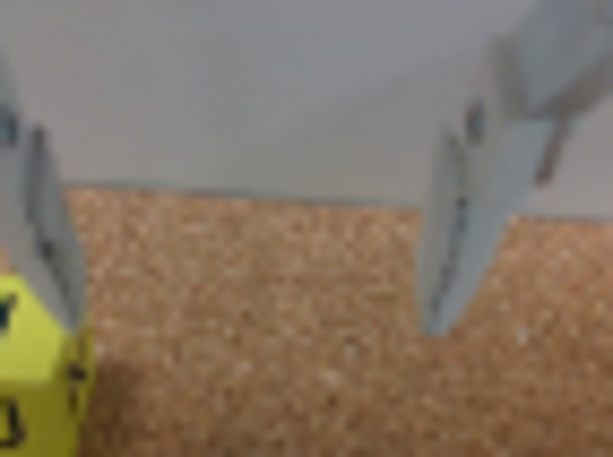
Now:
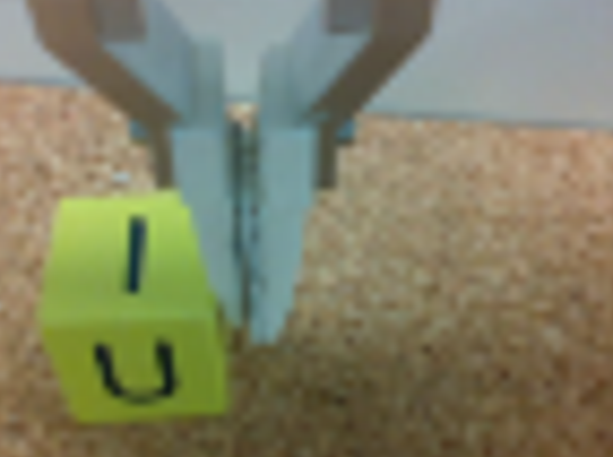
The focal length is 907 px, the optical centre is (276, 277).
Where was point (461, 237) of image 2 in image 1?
[264, 300]
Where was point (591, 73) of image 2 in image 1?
[372, 165]
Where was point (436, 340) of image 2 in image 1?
[235, 385]
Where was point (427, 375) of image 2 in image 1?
[225, 413]
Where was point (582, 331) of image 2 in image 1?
[352, 375]
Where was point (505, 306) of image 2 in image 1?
[293, 356]
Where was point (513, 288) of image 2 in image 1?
[301, 342]
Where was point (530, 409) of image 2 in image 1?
[305, 438]
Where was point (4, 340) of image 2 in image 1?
out of view
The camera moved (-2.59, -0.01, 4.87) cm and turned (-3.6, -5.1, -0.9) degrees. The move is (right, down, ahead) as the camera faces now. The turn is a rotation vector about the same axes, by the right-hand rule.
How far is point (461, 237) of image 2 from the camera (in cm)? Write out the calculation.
Match in image 1: (264, 300)
Lens distortion: small
Corrected for the turn = (264, 300) rotated by (3.6, 5.1, 0.9) degrees = (345, 243)
Disparity in x = 345 − 461 = -116 px
Pixels from centre = 345 − 276 = 69 px
Depth = (focal length × move right − pixels from centre × move ahead) / disparity = (907 × (-2.59) − 69 × 4.87) / (-116) = (-2349.13 − 336.03) / (-116) = -2685.16 / (-116) = 23.1 cm
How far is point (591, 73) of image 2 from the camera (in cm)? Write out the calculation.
Match in image 1: (372, 165)
Lens distortion: small
Corrected for the turn = (372, 165) rotated by (3.6, 5.1, 0.9) degrees = (458, 107)
Disparity in x = 458 − 591 = -133 px
Pixels from centre = 458 − 276 = 182 px
Depth = (focal length × move right − pixels from centre × move ahead) / disparity = (907 × (-2.59) − 182 × 4.87) / (-133) = (-2349.13 − 886.34) / (-133) = -3235.47 / (-133) = 24.3 cm
